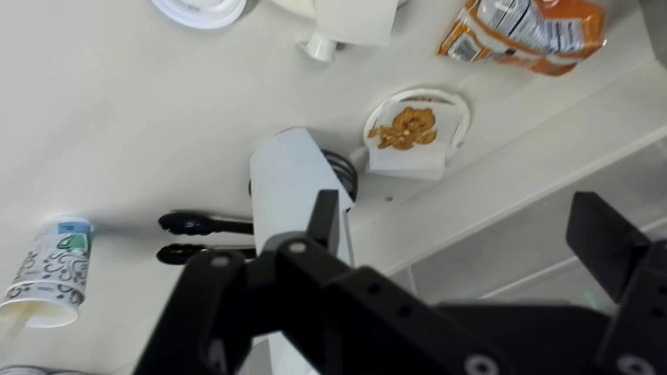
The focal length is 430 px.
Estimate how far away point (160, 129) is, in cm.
54.2
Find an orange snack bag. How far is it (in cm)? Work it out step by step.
Position in the image: (525, 28)
Edges: (465, 5), (582, 59)
Apparent size = √((582 − 465)² + (59 − 5)²) = 129 px
Actual size ≈ 13.9 cm
Distance = focal length × actual size / apparent size = 430 × 13.9 / 129 = 46.3 cm
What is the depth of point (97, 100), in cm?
49.3
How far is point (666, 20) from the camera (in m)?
0.485
